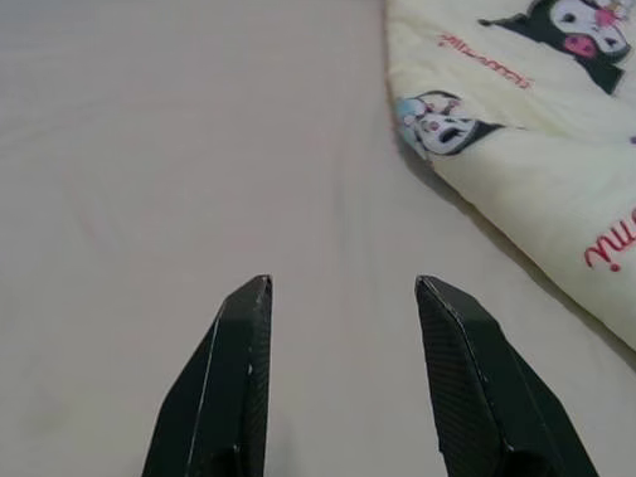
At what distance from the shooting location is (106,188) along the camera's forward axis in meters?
0.506

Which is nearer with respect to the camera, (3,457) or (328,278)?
(3,457)

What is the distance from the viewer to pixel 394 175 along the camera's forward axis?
576mm

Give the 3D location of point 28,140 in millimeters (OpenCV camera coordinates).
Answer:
(-307, -104, 532)

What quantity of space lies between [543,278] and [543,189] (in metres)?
0.092

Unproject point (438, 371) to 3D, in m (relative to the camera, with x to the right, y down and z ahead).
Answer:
(0.022, 0.025, 0.096)

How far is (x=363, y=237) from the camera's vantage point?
1.684 ft

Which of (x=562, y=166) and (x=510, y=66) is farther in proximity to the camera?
(x=510, y=66)

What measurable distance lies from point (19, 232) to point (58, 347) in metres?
0.130

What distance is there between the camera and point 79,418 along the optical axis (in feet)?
1.208

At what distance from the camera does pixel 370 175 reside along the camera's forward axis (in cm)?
57.0

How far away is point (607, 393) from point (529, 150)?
0.225 m

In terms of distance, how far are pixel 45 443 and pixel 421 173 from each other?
1.441 feet

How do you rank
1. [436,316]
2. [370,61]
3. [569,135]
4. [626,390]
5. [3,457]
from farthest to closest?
[370,61] → [569,135] → [626,390] → [3,457] → [436,316]

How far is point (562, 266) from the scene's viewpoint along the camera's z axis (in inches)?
18.61

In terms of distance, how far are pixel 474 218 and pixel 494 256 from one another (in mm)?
50

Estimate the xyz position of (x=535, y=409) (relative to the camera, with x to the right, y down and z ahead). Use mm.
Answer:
(30, 24, 73)

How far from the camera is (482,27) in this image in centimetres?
72.5

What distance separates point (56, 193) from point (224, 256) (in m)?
0.181

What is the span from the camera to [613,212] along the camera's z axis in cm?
45.3

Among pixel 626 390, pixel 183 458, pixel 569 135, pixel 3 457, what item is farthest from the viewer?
pixel 569 135

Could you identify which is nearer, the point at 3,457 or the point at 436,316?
the point at 436,316

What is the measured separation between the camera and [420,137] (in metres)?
0.554
